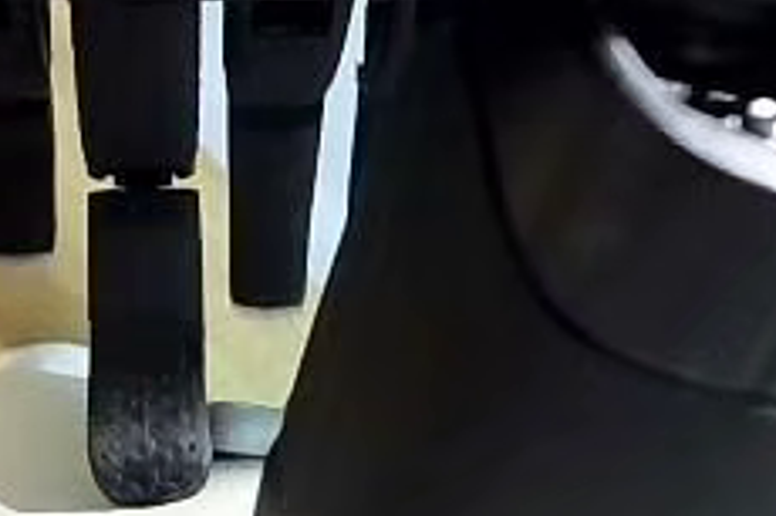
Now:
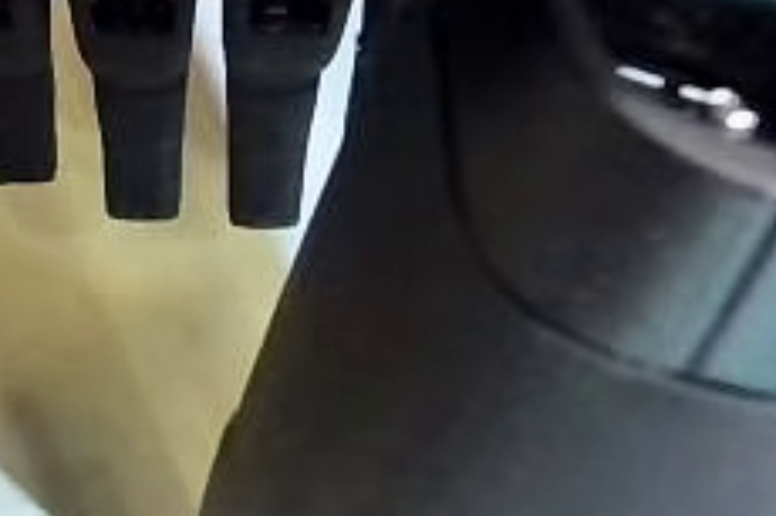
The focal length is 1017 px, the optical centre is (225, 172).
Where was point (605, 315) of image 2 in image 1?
on the gripper
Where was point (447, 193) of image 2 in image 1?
on the gripper
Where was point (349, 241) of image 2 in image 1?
on the gripper
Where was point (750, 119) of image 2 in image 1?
on the gripper
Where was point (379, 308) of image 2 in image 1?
on the gripper
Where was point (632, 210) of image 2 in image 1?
on the gripper
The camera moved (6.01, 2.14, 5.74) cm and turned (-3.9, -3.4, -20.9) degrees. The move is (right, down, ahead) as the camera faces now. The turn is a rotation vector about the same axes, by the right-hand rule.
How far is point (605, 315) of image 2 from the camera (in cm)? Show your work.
Same point in image 1: it moves with the camera, so can't triangulate
Depth by eye ≈ 5.7 cm
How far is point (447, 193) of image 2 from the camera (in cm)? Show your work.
Same point in image 1: it moves with the camera, so can't triangulate
Depth by eye ≈ 6.1 cm
